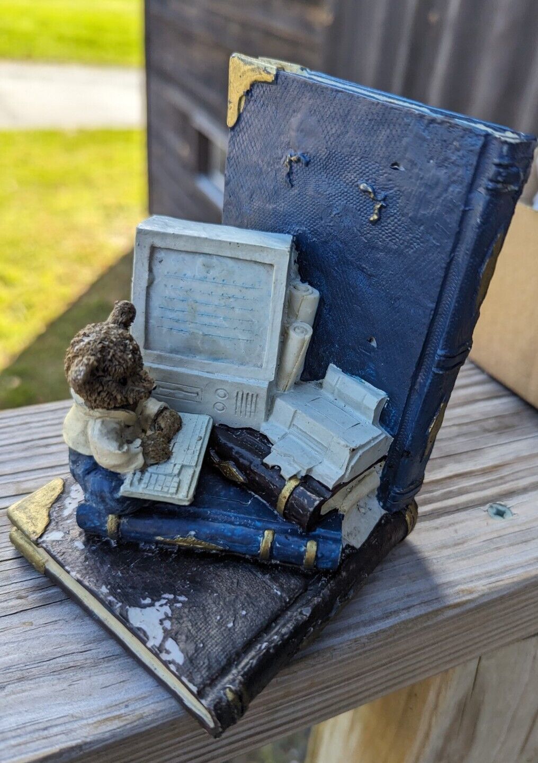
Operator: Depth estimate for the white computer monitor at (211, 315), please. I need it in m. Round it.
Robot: I'd say 0.34 m.
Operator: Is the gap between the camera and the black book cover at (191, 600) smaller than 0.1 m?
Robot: no
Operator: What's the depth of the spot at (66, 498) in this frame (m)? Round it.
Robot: Maybe 0.35 m.
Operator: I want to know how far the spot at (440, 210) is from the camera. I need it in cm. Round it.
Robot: Somewhere near 31 cm.
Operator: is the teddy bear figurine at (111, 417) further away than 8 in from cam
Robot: yes
